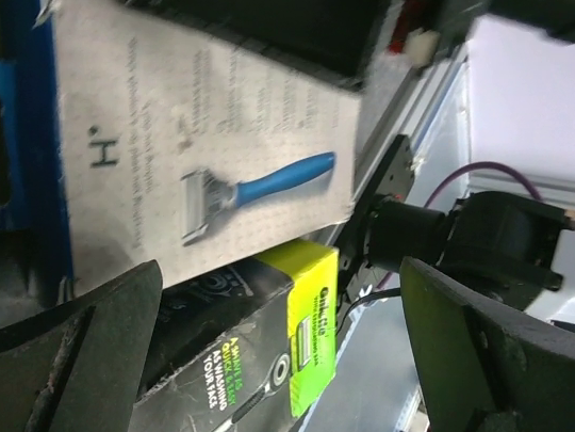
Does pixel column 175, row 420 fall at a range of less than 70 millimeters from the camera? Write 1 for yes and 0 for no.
0
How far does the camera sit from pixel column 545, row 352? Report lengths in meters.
0.067 meters.
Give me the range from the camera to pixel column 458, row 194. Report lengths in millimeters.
646 millimeters.
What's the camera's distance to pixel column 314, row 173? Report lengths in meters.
0.233 meters.
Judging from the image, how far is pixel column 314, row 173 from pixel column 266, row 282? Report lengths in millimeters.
69 millimeters.
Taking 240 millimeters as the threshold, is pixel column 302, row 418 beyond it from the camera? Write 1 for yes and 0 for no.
1
